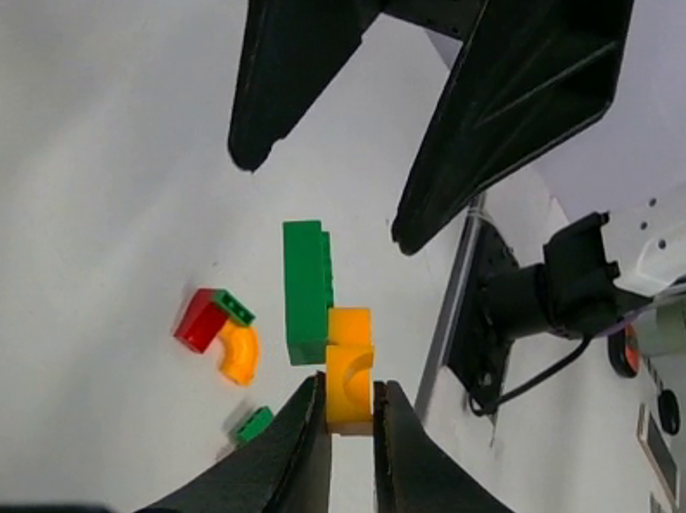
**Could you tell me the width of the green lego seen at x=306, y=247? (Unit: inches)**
0.4 inches

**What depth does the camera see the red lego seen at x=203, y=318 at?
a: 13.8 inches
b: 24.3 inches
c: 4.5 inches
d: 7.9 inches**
a: 13.8 inches

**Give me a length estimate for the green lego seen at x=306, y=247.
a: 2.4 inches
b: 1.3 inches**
b: 1.3 inches

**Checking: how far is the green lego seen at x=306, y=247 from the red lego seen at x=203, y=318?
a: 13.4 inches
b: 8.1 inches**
b: 8.1 inches

